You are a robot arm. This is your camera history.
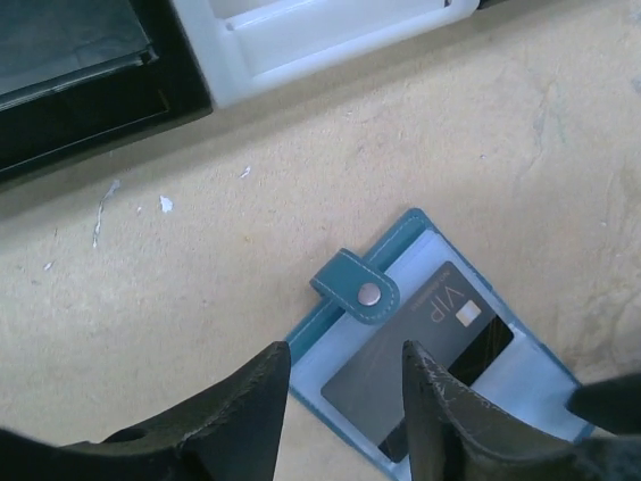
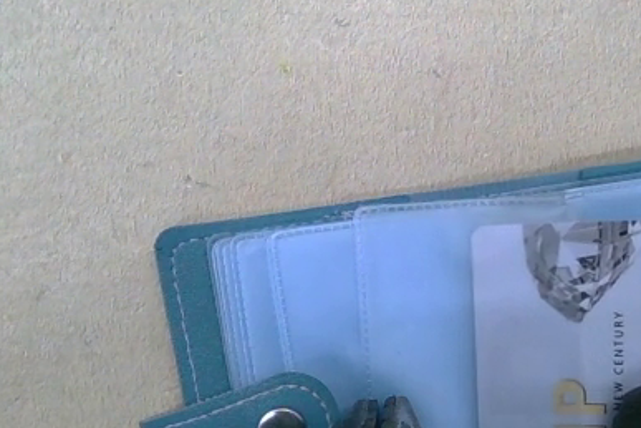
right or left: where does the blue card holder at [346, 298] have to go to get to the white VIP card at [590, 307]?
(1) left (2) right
(2) right
